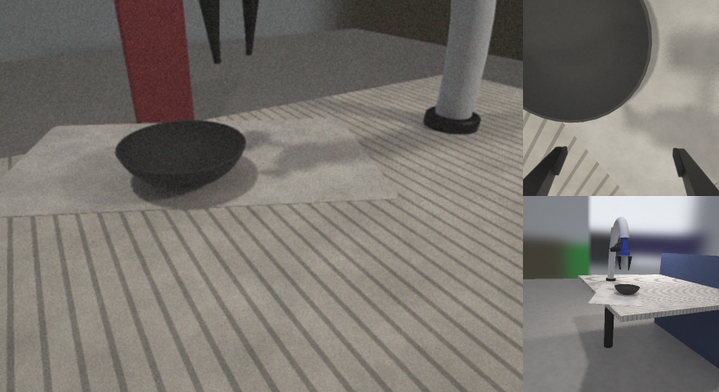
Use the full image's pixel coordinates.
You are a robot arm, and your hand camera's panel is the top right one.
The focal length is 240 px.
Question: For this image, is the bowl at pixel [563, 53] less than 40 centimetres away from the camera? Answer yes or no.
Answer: Yes.

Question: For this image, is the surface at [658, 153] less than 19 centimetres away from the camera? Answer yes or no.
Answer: No.

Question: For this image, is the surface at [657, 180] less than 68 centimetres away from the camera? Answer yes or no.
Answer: Yes.

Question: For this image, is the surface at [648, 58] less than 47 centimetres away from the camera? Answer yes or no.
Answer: Yes.

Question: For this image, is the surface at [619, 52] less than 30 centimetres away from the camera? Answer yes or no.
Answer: Yes.

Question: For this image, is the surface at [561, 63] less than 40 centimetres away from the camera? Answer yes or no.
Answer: Yes.

